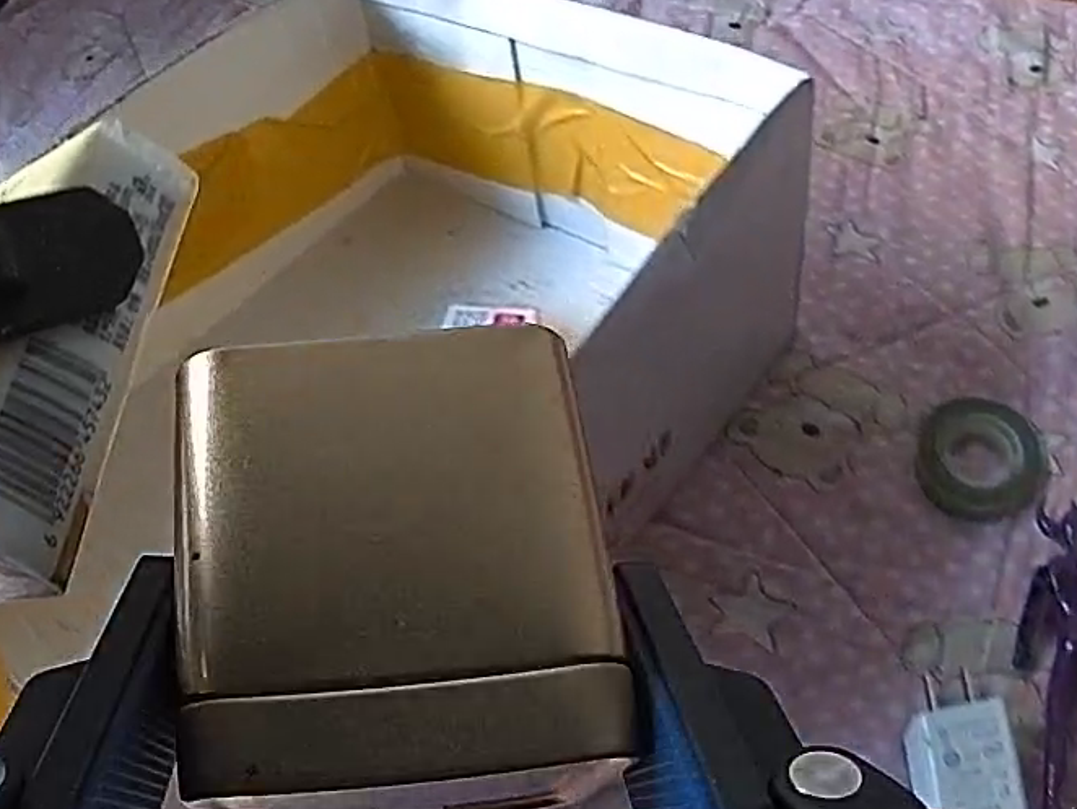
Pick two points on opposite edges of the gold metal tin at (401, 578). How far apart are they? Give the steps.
True span ≈ 4.5 cm
Edge pixels: (175, 598), (613, 561)
Apparent span = √((613 - 175)² + (598 - 561)²) = 440 px
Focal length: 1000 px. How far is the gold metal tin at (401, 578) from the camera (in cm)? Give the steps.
Distance from the camera = focal length × true span / apparent span = 1000 × 4.5 / 440 = 10.2 cm
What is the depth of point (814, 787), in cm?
7.1
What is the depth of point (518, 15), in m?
0.37
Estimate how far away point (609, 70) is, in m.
0.35
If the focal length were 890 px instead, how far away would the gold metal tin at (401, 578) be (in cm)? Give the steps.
Distance from the camera = focal length × true span / apparent span = 890 × 4.5 / 440 = 9.1 cm
